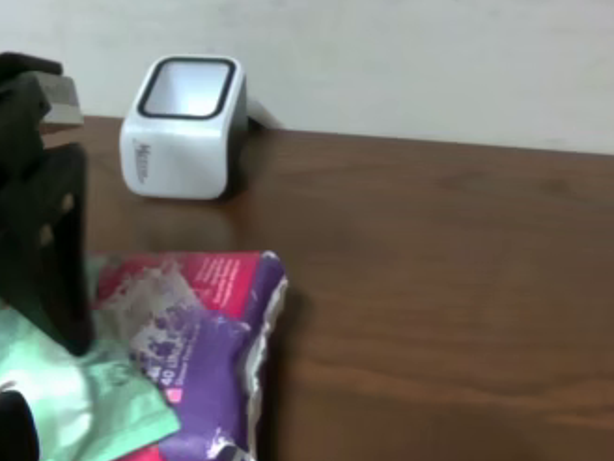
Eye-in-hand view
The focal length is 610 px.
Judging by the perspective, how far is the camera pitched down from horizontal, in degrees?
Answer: 32
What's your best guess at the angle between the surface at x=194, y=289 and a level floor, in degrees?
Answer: 8
